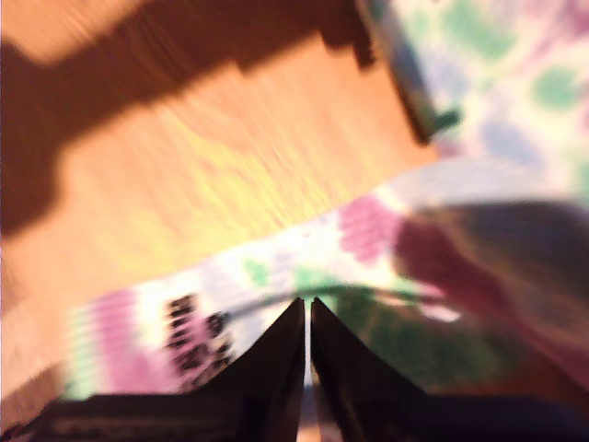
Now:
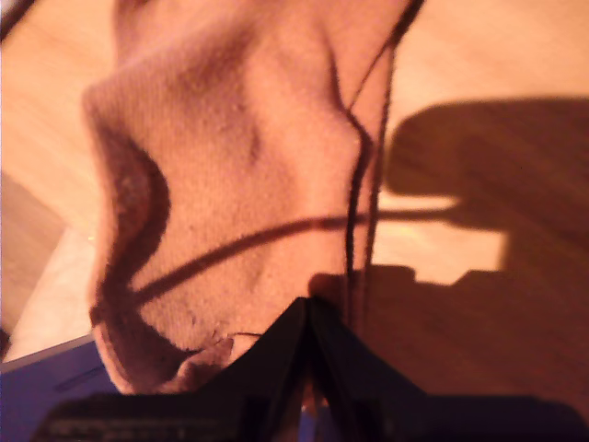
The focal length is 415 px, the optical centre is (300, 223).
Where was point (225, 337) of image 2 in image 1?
out of view
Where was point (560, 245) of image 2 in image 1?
out of view
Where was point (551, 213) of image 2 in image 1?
out of view
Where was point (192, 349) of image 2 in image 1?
out of view
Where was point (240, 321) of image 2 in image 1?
out of view
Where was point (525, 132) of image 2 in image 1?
out of view
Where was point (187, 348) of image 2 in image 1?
out of view
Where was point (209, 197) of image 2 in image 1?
out of view
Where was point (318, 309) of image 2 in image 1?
on the gripper
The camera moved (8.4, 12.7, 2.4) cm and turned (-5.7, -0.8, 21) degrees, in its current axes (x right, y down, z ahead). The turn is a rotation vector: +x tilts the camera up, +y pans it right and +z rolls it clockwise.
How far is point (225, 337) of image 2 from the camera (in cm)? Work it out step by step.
Match in image 1: out of view, so can't triangulate
Depth ≈ 14.9 cm
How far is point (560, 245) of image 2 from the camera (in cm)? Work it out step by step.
Match in image 1: out of view, so can't triangulate
Depth ≈ 12.0 cm
